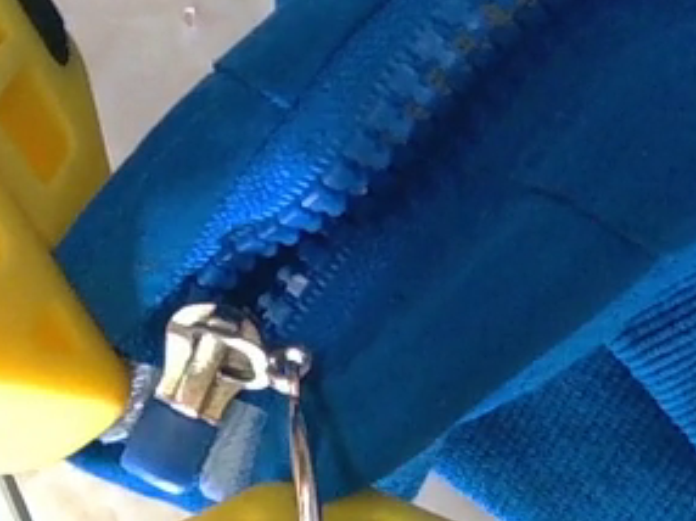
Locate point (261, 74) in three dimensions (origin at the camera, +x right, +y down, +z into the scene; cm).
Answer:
(-0.9, -1.9, 9.4)

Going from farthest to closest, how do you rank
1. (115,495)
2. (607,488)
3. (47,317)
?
(115,495) → (607,488) → (47,317)

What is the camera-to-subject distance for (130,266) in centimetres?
9.4

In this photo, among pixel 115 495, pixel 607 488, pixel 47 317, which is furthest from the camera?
pixel 115 495

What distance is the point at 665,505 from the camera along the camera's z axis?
0.151 m

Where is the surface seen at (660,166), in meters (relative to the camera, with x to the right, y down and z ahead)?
(0.031, -0.009, 0.096)

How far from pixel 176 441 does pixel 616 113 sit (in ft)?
0.188

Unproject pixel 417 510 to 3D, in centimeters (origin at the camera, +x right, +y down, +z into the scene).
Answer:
(0.6, 2.2, 8.6)

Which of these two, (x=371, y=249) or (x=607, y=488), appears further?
(x=607, y=488)

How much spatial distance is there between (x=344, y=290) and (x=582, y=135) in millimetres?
30

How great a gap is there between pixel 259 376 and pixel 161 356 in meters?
0.010

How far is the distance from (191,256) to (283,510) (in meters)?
0.025

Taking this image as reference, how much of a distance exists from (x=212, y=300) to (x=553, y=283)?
34mm

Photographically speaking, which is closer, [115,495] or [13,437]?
[13,437]

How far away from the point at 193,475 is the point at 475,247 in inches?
1.52

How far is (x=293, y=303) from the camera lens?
0.102 metres

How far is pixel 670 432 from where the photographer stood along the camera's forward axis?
0.151 metres

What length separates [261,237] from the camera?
0.094 meters

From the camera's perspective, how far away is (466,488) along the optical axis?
166 mm

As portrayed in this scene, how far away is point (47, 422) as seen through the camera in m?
0.091

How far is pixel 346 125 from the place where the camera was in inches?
3.57

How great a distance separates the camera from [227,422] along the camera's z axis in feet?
0.342

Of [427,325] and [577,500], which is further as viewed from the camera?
[577,500]
